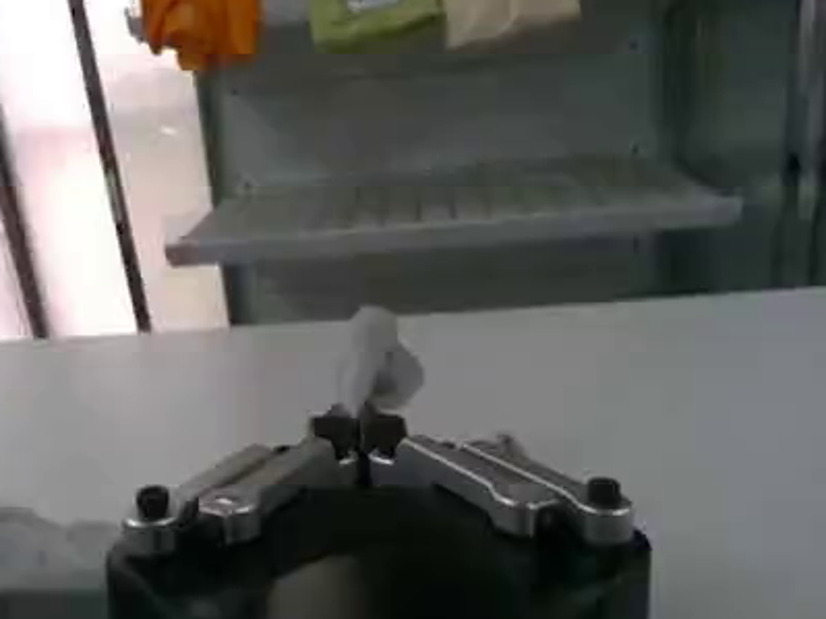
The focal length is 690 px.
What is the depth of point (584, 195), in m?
1.11
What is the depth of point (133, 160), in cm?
172.9
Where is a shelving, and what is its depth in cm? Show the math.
Location: (568, 199)
Edges: (198, 227), (709, 188)
Size in pixels = sqrt((709 - 198)^2 + (227 - 188)^2) = 512 px
Actual size ≈ 86.1 cm
Distance from the camera = focal length * actual size / size in pixels = 690 * 86.1 / 512 = 116.0 cm
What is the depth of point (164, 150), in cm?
169.6
